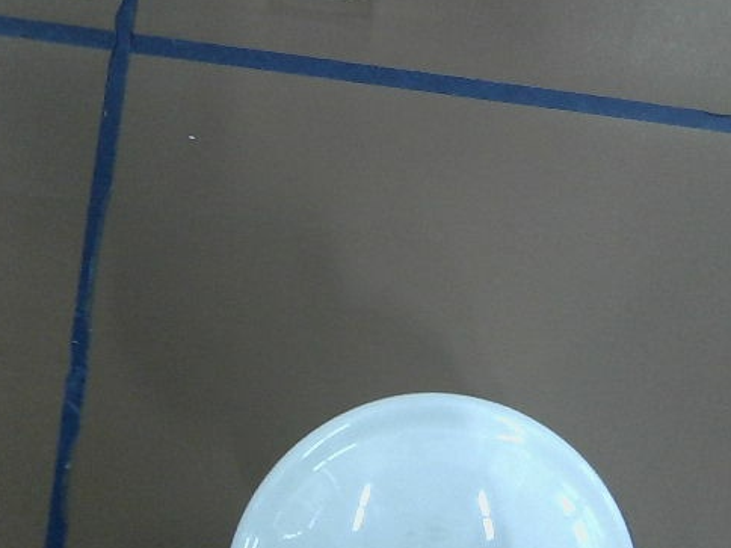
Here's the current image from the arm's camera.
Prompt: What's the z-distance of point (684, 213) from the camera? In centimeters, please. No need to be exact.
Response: approx. 35 centimeters

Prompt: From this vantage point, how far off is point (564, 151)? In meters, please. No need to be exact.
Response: approx. 0.35 meters

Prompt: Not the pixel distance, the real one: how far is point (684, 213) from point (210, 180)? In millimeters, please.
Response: approx. 238 millimeters

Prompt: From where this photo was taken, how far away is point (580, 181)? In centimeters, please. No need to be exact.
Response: approx. 35 centimeters

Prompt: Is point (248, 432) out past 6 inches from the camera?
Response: yes

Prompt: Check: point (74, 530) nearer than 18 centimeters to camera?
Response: no

